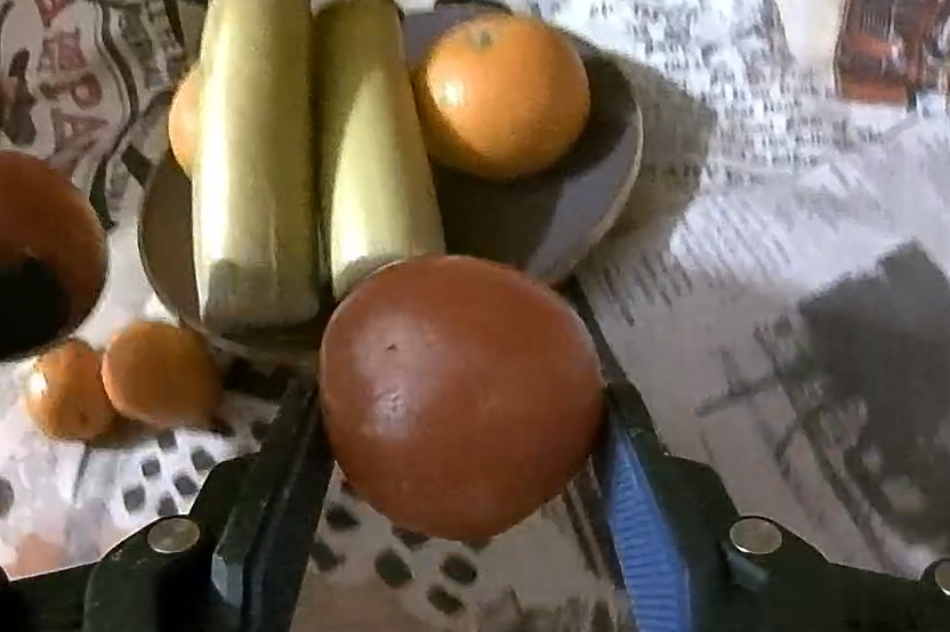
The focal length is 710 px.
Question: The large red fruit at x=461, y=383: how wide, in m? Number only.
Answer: 0.042

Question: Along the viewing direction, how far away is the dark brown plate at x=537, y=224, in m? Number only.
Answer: 0.232

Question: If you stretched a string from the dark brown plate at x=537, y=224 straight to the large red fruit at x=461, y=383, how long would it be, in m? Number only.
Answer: 0.142

